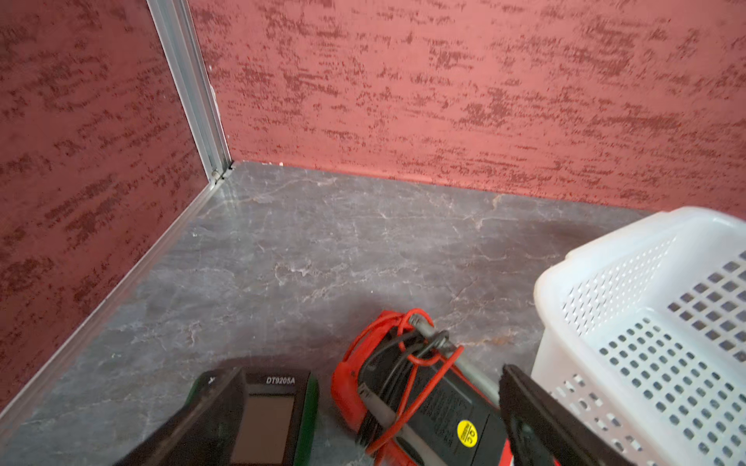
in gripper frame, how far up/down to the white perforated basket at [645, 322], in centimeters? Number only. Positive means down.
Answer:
12.1
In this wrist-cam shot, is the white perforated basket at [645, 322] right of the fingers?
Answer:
yes
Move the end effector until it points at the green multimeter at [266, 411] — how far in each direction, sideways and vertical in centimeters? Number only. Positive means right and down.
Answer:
[-6.8, 8.8]
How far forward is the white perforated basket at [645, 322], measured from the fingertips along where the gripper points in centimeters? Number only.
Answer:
14.7
